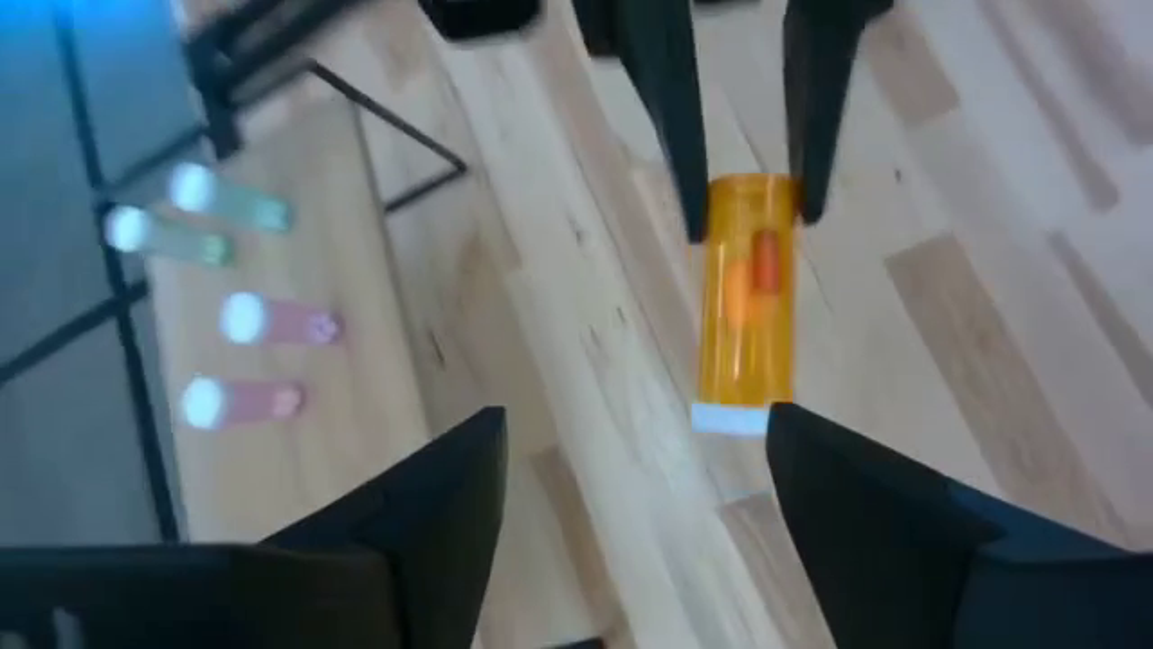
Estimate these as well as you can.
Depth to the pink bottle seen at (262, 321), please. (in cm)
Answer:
Approx. 30.3 cm
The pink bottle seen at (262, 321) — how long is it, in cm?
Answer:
Approx. 6.6 cm
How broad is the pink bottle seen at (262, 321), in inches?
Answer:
Approx. 0.9 in
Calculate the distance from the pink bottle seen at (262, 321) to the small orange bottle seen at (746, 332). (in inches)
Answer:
Approx. 10.5 in
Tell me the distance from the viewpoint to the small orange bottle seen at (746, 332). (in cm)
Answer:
Approx. 13.4 cm
